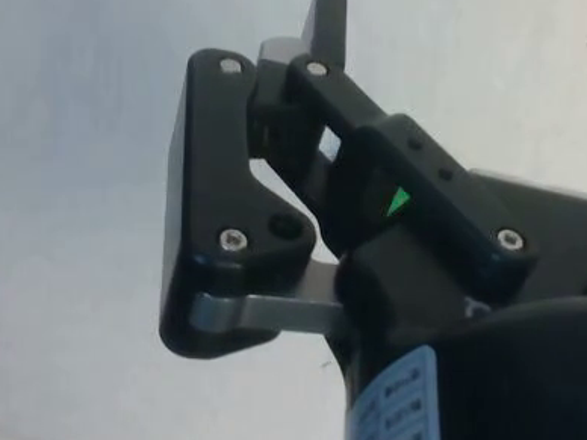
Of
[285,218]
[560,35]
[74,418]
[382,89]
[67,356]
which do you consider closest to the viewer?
[285,218]

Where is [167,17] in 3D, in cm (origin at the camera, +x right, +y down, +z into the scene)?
(-5.4, -8.6, 39.4)

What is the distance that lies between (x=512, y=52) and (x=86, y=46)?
0.185 metres

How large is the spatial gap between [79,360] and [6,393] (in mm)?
61

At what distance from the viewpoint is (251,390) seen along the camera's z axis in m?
0.570

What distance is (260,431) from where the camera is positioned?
0.598 metres

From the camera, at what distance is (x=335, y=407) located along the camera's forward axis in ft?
1.889

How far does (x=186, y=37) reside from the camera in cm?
40.0

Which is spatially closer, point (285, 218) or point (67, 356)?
point (285, 218)

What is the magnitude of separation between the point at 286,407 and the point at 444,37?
280 mm

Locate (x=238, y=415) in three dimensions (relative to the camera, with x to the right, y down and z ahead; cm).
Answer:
(-3.4, 12.2, 58.8)

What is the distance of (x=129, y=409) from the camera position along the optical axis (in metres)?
0.591

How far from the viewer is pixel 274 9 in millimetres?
387

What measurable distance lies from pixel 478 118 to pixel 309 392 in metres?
0.227

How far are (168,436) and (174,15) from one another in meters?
0.313

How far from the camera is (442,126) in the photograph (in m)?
0.421

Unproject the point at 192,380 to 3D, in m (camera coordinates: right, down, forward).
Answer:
(-0.060, 0.096, 0.566)

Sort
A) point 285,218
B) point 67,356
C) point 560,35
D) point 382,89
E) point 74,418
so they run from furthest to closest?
point 74,418 > point 67,356 > point 382,89 > point 560,35 > point 285,218

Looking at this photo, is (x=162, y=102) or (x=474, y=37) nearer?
(x=474, y=37)

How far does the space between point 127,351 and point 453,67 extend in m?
0.268

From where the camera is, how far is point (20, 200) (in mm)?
475

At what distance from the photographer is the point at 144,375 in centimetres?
56.7

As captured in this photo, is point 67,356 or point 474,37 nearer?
point 474,37
